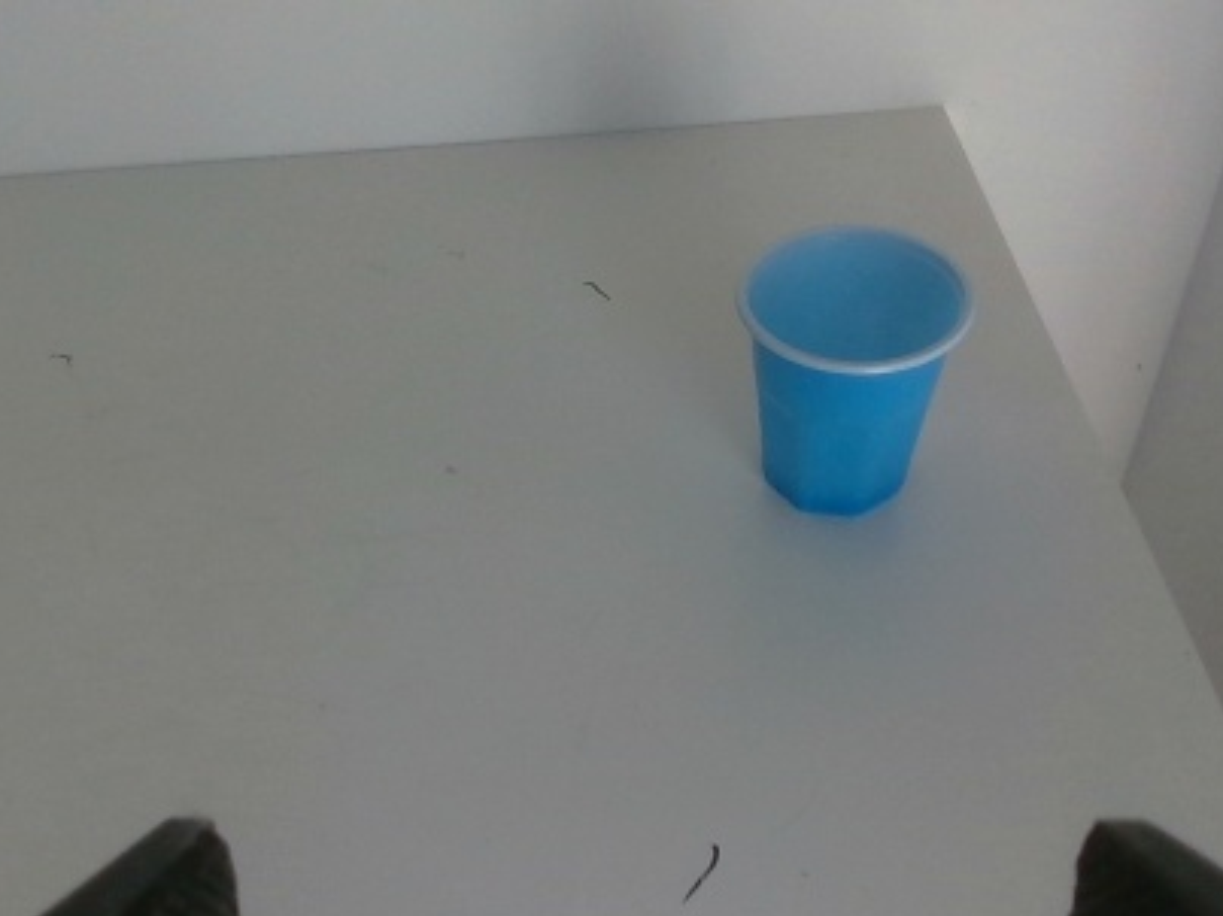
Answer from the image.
Judging by the image, how wide do you think the smooth blue plastic cup is? Roughly is fine.
Answer: About 60 mm.
Measure the smooth blue plastic cup for me, longest side. Roughly is fine.
Answer: close to 92 mm
Estimate the camera's range to the smooth blue plastic cup. Roughly is fine.
Answer: About 461 mm.
